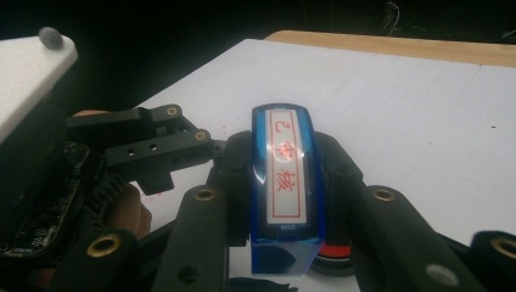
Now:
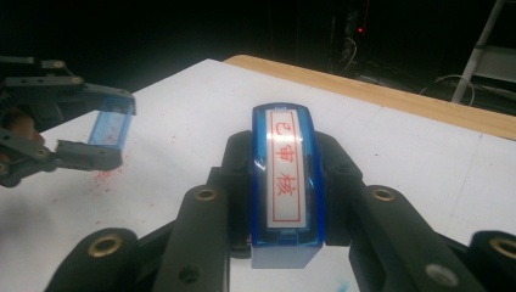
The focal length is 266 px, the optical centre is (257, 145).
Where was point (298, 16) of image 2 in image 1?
out of view
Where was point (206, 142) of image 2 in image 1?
hidden
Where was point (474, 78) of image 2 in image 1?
out of view
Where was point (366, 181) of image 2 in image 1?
[489, 162]
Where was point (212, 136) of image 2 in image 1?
hidden
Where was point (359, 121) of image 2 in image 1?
[452, 86]
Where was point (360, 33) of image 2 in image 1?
out of view
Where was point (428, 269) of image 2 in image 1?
on the gripper
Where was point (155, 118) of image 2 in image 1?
[200, 108]
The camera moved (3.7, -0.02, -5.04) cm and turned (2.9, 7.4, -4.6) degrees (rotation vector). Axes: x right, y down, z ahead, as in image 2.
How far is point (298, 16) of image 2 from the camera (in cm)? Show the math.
Match in image 1: out of view, so can't triangulate
Depth ≈ 138.5 cm
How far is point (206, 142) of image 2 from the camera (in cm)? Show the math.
Match in image 1: hidden, so can't triangulate
Depth ≈ 35.5 cm
